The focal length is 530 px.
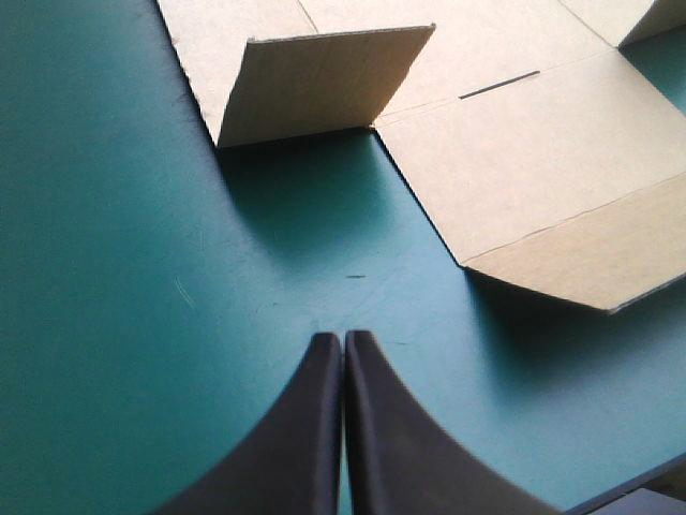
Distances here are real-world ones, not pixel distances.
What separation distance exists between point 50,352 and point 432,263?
0.180 m

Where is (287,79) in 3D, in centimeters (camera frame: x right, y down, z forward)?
(-2.4, -7.1, 25.1)

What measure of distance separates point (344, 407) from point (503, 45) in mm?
314

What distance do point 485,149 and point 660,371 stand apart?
14.1 cm

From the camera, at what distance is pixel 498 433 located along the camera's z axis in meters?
0.224

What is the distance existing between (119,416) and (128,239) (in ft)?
0.283

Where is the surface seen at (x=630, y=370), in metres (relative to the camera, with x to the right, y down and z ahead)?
(0.131, 0.063, 0.241)

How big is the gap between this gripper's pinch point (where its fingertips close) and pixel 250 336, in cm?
13.0

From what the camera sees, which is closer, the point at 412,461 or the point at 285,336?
the point at 412,461

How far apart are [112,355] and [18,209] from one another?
0.099m

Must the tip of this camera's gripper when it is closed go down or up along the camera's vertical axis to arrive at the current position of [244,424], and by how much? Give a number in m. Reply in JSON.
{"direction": "down", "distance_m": 0.049}

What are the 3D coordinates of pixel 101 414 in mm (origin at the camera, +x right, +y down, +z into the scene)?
(-99, 77, 223)

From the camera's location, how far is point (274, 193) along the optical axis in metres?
0.283

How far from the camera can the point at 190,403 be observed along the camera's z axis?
226mm

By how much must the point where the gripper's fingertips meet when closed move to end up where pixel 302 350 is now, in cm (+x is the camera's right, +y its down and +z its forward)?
(-1.8, 2.2, 11.9)

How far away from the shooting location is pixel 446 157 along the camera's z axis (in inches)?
11.84

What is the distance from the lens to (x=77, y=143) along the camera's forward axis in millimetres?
298

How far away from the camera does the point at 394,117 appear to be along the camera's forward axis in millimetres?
315

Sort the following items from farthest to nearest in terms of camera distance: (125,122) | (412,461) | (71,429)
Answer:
(125,122)
(71,429)
(412,461)

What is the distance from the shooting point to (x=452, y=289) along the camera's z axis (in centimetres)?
25.8

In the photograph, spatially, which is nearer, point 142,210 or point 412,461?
point 412,461

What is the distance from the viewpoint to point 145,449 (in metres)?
0.216

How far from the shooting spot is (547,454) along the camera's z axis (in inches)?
8.70

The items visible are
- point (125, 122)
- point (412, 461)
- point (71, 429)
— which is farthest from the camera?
point (125, 122)

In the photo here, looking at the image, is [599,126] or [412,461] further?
[599,126]

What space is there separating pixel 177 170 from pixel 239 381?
0.406 ft

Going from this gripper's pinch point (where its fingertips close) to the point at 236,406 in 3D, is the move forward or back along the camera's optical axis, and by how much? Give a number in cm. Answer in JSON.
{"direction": "forward", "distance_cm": 10.6}
